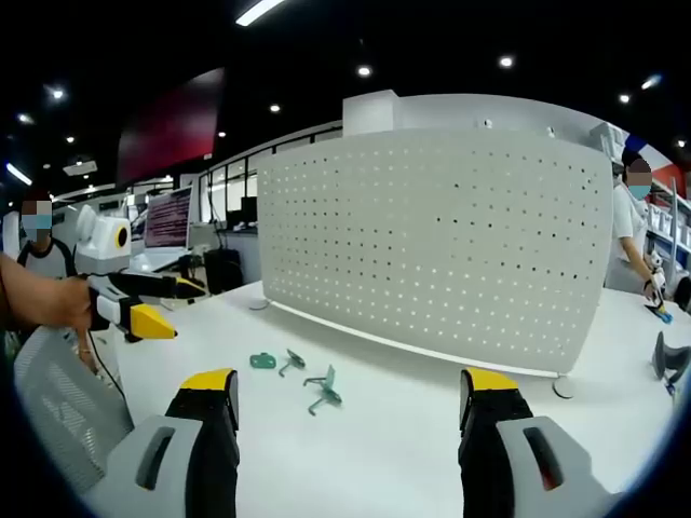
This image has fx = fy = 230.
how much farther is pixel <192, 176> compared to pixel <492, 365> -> 176.1 in
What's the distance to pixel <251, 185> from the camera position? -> 174.3 in
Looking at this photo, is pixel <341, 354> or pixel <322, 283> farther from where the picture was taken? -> pixel <322, 283>
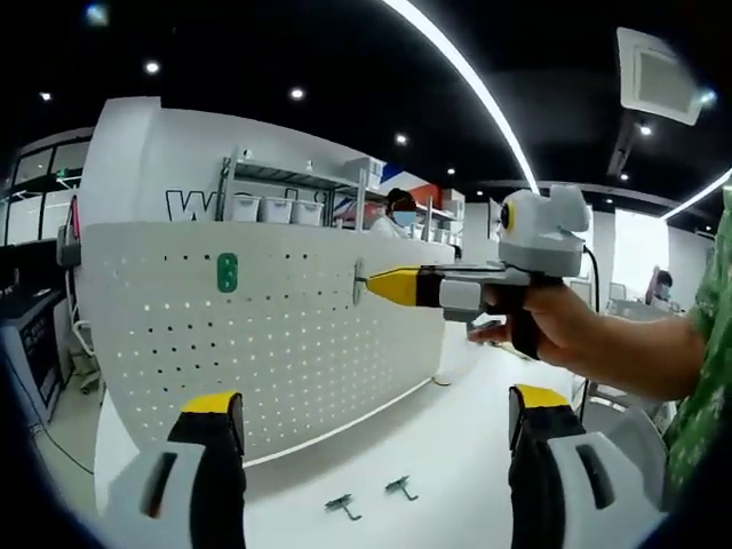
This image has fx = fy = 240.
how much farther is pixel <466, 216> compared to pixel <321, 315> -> 202.5 in
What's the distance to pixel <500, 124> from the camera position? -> 76.0 in
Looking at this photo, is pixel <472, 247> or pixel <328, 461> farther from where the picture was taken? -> pixel <472, 247>
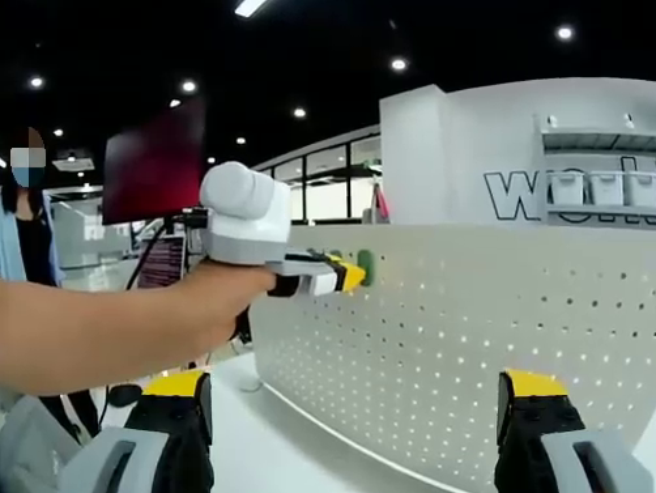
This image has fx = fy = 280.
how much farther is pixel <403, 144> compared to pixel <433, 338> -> 94.1 in
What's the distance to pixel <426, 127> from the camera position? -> 96.5 in
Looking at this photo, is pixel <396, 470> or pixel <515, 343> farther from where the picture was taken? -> pixel <396, 470>
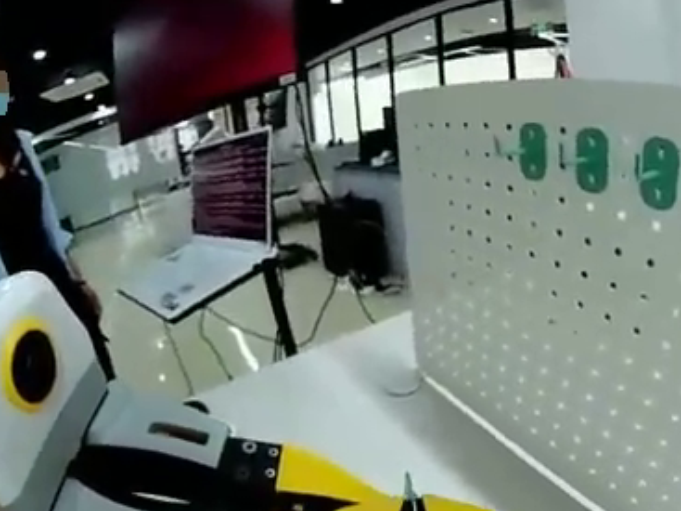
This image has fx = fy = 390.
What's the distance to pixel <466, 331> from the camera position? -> 15.8 in
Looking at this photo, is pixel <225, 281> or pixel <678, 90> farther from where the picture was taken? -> pixel <225, 281>
